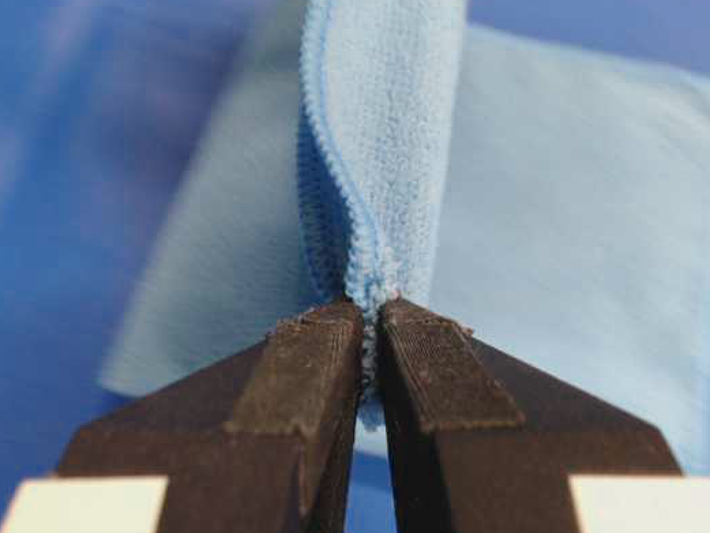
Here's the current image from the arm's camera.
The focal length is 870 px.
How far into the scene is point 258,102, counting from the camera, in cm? About 27.8 centimeters.
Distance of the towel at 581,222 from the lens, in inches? About 10.1 inches.
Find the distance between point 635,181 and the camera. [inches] About 10.3 inches.
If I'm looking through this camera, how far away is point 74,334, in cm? About 24.6 centimeters.
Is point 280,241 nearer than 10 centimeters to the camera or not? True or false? False.
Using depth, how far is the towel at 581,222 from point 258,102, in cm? About 10.8 centimeters.
